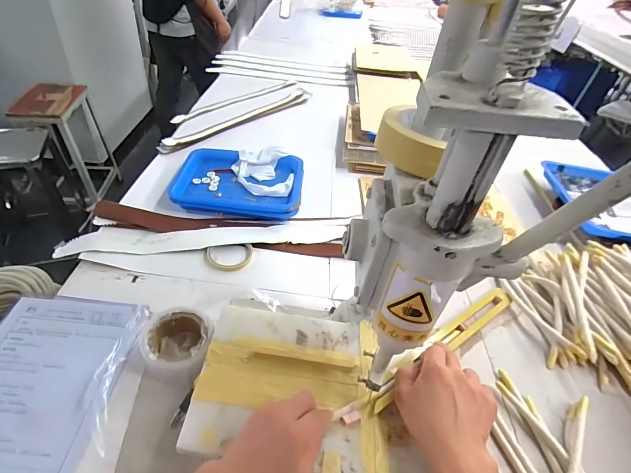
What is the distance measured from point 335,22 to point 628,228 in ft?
5.608

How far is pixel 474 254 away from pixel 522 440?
0.300 metres

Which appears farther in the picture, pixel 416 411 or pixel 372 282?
pixel 416 411

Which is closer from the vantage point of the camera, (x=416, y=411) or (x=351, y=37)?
(x=416, y=411)

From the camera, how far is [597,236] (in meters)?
0.809

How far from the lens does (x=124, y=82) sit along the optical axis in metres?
1.854

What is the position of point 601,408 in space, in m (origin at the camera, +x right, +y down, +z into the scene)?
(0.351, 0.214, 0.487)

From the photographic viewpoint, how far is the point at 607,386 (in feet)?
1.666

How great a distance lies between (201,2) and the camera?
152.0 centimetres

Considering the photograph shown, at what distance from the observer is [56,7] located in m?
1.333

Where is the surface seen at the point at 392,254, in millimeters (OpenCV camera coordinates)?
(62, 15, 308)

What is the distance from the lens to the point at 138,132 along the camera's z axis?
2043 millimetres

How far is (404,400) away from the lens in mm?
416

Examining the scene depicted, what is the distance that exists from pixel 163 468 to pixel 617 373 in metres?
0.592

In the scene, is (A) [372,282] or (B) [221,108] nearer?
(A) [372,282]

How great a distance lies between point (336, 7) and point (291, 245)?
1.814 metres

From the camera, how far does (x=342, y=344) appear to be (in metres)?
0.504

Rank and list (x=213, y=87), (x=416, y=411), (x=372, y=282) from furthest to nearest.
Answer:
(x=213, y=87), (x=416, y=411), (x=372, y=282)

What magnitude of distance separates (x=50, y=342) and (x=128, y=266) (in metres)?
0.169

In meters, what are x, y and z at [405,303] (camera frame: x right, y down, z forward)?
(0.075, 0.057, 0.318)

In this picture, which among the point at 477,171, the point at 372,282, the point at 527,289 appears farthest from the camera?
the point at 527,289

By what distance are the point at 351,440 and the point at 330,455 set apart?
3.1cm

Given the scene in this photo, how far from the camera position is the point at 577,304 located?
551 mm
